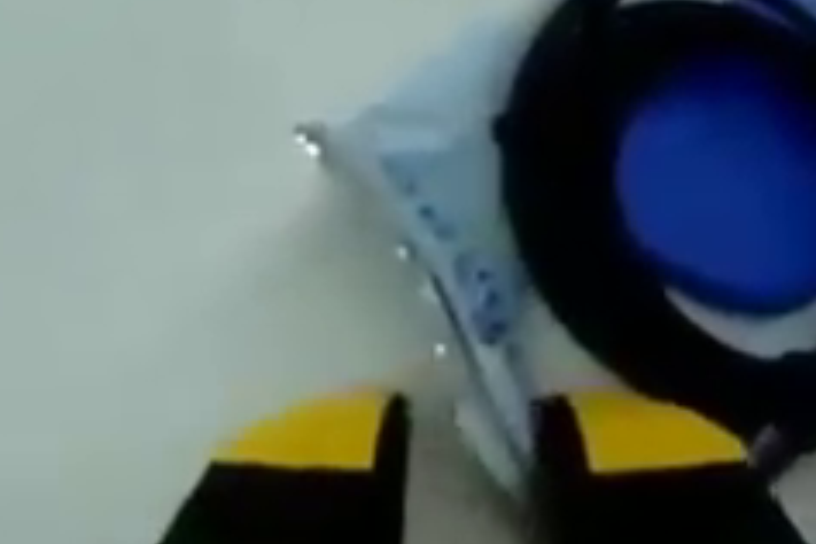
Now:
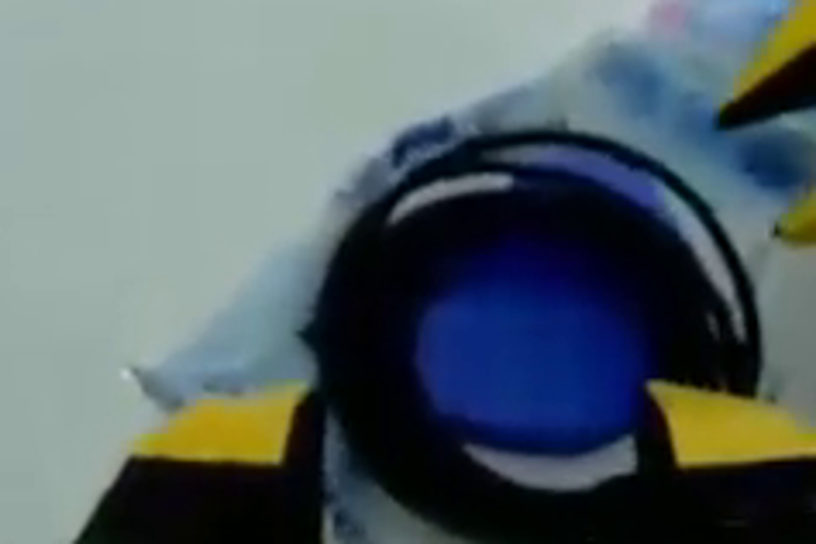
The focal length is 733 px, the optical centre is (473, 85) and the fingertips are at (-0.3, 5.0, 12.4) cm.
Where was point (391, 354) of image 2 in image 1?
[593, 169]
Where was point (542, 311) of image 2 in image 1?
[758, 146]
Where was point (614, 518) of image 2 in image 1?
[801, 397]
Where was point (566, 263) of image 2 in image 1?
[790, 98]
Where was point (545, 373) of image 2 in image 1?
[752, 217]
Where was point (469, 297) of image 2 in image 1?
[683, 116]
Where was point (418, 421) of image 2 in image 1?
[615, 251]
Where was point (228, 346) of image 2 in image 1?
[417, 119]
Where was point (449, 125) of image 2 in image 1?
out of view
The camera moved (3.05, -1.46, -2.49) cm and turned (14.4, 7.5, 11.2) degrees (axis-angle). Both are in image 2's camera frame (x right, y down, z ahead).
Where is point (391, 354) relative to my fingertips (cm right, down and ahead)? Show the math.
Match in image 1: (593, 169)
Lens distortion: small
With the camera's turn undone = (593, 169) rotated by (-14.4, -7.5, -11.2) degrees = (533, 344)
Parallax in x = 533 - 391 = 142 px
Pixels from centre = 533 - 473 = 60 px
Depth = (focal length * move right - pixels from centre * move ahead) / parallax = (733 * 3.05 - 60 * (-2.49)) / 142 = (2235.65 - (-149.4)) / 142 = 2385.05 / 142 = 16.8 cm
Right of the camera ≈ -2.0 cm
Down from the camera ≈ 6.5 cm
From the fingertips = (right, down, depth) - fingertips = (-2.0, 6.5, 16.8) - (-0.3, 5.0, 12.4) = (-1.7, 1.5, 4.4) cm
Is that point where the fingertips would close? no
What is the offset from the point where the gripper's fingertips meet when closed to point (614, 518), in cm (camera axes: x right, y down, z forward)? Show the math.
Match in image 1: (801, 397)
Lens distortion: too large to triangulate
Depth by eye ≈ 13.7 cm
Right of the camera ≈ 3.1 cm
Down from the camera ≈ 9.4 cm
From the fingertips = (right, down, depth) - fingertips = (3.1, 9.4, 13.7) - (-0.3, 5.0, 12.4) = (3.4, 4.4, 1.3) cm
Is that point where the fingertips would close? no
